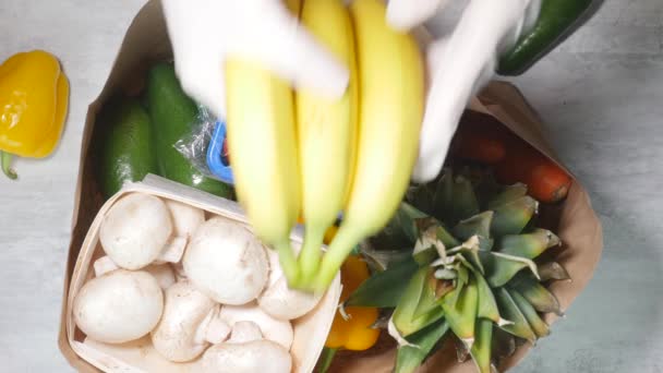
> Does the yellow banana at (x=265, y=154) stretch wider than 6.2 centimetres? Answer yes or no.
No
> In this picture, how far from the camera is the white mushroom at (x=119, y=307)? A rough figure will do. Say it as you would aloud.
Seventy-eight centimetres
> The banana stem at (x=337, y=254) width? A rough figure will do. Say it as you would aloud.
One centimetre
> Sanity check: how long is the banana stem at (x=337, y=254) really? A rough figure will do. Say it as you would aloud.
Four centimetres
